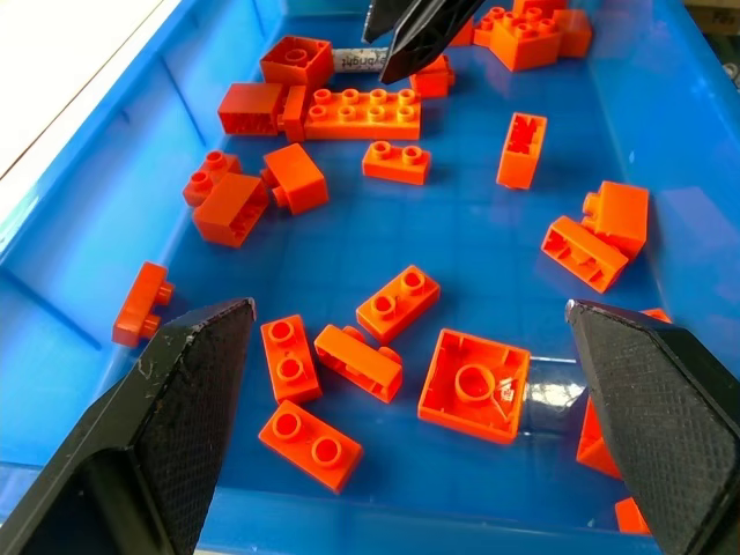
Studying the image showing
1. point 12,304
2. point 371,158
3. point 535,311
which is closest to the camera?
point 12,304

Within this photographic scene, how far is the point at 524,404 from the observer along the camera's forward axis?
153mm

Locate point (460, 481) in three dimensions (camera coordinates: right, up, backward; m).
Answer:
(0.028, -0.062, -0.141)

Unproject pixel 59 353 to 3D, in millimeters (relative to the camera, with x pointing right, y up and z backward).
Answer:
(-100, -23, -145)

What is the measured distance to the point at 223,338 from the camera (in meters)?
0.08

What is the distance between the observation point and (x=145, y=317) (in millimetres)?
168

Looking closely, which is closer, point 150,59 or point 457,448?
point 457,448

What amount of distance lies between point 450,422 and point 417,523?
50 mm

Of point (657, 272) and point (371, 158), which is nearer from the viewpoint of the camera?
point (657, 272)

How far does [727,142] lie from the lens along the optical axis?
146 millimetres

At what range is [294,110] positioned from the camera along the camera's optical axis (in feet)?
0.76

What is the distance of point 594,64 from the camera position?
259 mm

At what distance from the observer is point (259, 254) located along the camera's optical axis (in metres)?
0.20

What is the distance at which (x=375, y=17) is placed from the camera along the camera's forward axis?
25.1 centimetres

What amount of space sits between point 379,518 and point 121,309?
124 mm

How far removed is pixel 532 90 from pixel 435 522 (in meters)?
0.24

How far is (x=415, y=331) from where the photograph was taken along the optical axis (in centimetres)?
17.3

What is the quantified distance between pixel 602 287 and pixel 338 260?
0.11 meters

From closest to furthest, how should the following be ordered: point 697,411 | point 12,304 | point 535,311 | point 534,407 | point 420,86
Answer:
point 697,411 → point 12,304 → point 534,407 → point 535,311 → point 420,86

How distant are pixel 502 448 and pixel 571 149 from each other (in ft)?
0.51

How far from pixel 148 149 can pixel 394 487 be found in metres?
0.16

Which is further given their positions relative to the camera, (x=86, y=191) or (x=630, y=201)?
(x=630, y=201)

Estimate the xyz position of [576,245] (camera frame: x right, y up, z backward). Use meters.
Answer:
(0.080, 0.014, -0.176)
